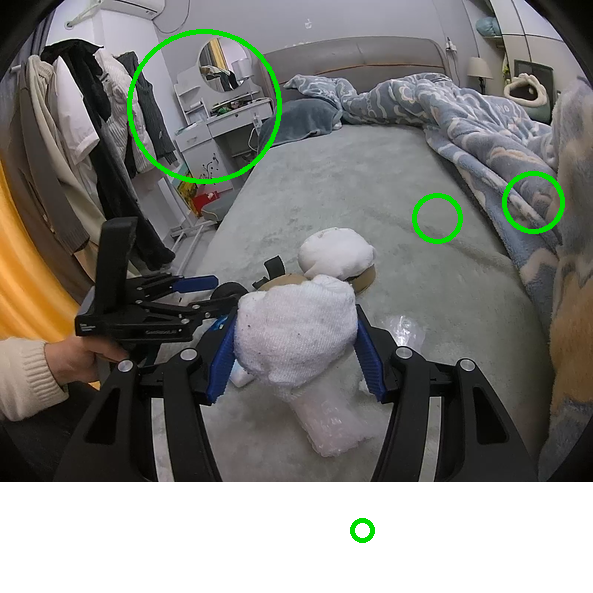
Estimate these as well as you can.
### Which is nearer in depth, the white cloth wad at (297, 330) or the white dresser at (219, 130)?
the white cloth wad

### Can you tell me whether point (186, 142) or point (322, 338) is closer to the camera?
point (322, 338)

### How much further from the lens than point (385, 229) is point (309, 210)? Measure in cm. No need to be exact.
10 cm

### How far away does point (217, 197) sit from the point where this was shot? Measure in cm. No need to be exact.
171 cm

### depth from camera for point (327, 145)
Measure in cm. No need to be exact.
69 cm

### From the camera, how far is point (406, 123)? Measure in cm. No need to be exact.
74 cm

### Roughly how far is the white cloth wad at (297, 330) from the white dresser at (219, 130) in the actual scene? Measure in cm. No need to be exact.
171 cm

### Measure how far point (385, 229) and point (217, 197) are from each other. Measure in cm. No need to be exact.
165 cm

